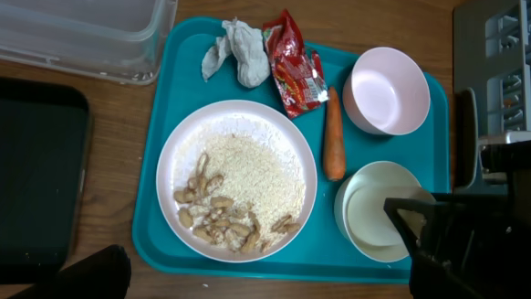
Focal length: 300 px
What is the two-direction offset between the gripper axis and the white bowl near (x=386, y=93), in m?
right by 0.167 m, down by 0.034 m

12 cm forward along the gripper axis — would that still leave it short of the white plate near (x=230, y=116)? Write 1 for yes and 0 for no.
1

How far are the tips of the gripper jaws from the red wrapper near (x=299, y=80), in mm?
~313 mm

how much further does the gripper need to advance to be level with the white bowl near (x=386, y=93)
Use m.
~0.354 m

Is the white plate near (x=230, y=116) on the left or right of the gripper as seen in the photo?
left

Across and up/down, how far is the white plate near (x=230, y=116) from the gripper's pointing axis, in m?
left by 0.049 m, down by 0.042 m

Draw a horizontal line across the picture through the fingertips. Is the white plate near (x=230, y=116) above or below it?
above

